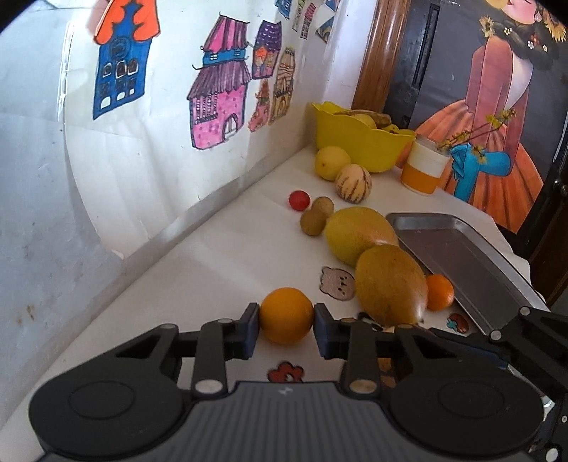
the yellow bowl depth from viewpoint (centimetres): 41.6
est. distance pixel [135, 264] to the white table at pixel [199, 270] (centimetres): 5.0
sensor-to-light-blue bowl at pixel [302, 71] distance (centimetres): Not found.
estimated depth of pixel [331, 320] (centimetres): 11.7
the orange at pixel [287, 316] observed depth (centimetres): 13.6
